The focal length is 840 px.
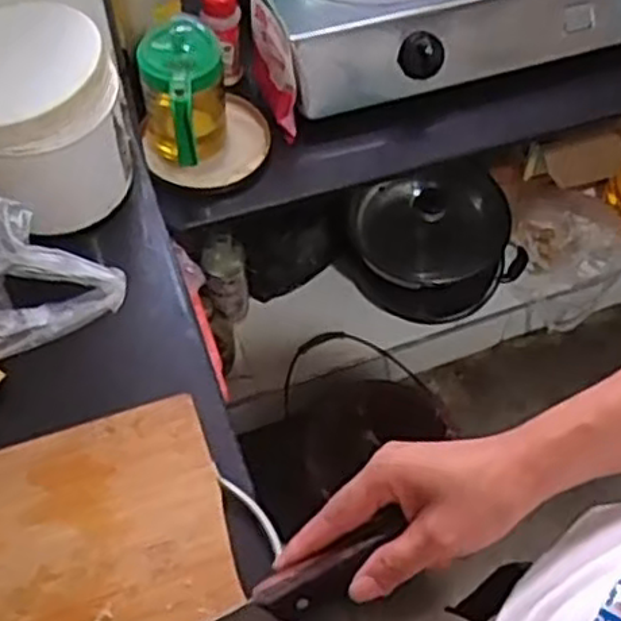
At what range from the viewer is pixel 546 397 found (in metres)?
1.544

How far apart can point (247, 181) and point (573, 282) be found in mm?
775

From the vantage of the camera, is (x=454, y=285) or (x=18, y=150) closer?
(x=18, y=150)

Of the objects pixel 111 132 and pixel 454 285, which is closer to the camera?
pixel 111 132

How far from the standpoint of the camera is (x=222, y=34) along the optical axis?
957 millimetres

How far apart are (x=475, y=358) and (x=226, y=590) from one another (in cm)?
111.3

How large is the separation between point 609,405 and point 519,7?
2.240ft

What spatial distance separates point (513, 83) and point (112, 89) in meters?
0.560

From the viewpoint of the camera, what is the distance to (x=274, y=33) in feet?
2.902

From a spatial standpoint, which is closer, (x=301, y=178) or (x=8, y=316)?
(x=8, y=316)

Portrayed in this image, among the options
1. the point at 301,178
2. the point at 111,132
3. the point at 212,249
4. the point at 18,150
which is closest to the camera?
the point at 18,150

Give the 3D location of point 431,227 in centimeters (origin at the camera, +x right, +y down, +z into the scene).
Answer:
(20.1, -13.9, 138.8)

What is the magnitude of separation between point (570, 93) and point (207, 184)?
458 millimetres

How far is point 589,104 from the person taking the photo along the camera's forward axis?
998mm

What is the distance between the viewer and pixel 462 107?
0.993 metres

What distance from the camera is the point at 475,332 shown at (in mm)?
1523

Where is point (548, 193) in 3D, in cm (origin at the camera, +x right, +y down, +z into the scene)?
(43.5, -21.4, 151.0)

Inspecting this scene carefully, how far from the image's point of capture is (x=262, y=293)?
59.52 inches

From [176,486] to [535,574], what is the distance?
22.9 centimetres

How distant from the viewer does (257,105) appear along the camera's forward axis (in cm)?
98.6

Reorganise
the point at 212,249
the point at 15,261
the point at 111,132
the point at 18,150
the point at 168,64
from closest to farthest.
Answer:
1. the point at 15,261
2. the point at 18,150
3. the point at 111,132
4. the point at 168,64
5. the point at 212,249

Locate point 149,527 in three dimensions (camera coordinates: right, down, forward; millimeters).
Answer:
(-100, 134, 540)

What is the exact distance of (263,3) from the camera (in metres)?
0.882
